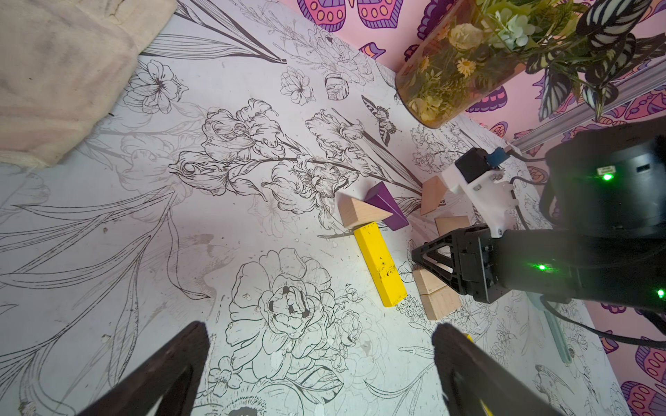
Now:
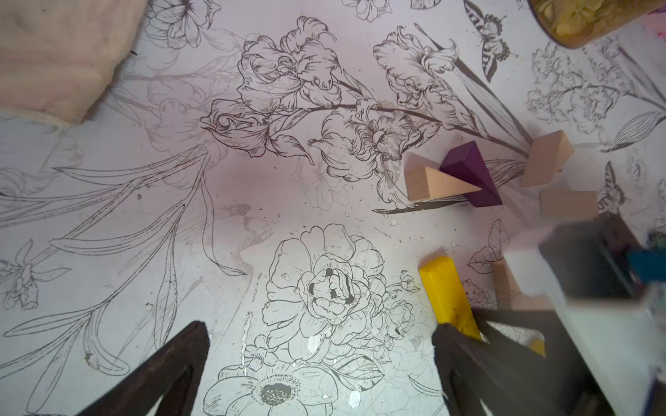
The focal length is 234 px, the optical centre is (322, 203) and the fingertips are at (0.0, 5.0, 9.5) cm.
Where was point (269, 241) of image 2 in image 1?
[230, 265]
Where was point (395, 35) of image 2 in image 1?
[319, 114]
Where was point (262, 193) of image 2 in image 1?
[223, 225]
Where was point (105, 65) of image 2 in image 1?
[88, 120]
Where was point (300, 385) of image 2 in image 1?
[266, 406]
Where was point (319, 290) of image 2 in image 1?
[278, 307]
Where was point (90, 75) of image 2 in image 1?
[72, 127]
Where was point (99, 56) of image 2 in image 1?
[83, 114]
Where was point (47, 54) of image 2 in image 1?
[29, 110]
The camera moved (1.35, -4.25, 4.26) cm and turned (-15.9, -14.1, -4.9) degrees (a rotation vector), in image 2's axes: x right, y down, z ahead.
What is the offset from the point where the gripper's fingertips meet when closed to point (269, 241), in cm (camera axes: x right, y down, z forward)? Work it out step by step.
Same point in image 1: (230, 265)
Lens distortion: small
Corrected for the turn = (230, 265) rotated by (15.9, 14.1, 4.9) degrees = (292, 192)
Parallax in y = 192 - 241 = -49 px
Pixels from centre = 192 - 203 = -11 px
Depth = (focal length * move down - pixels from centre * move ahead) / parallax = (234 * (-4.25) - (-11) * 4.26) / (-49) = (-994.5 - (-46.86)) / (-49) = -947.64 / (-49) = 19.3 cm
Right of the camera ~ -4.4 cm
Down from the camera ~ 2.9 cm
From the fingertips = (right, down, depth) - fingertips = (-4.4, 2.9, 19.3) - (0.0, 5.0, 9.5) = (-4.4, -2.1, 9.8) cm
Would the fingertips close on that exact spot? no
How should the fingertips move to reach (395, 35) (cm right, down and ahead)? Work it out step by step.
Same point in image 1: (319, 114)
Lens distortion: small
Corrected for the turn = (319, 114) rotated by (15.9, 14.1, 4.9) degrees = (395, 26)
Parallax in y = 26 - 35 = -9 px, too small to triangulate
Depth by eye ~ 24.1 cm
Right of the camera ~ 7.6 cm
Down from the camera ~ -16.3 cm
From the fingertips = (right, down, depth) - fingertips = (7.6, -16.3, 24.1) - (0.0, 5.0, 9.5) = (7.6, -21.3, 14.6) cm
Would the fingertips close on that exact spot? no
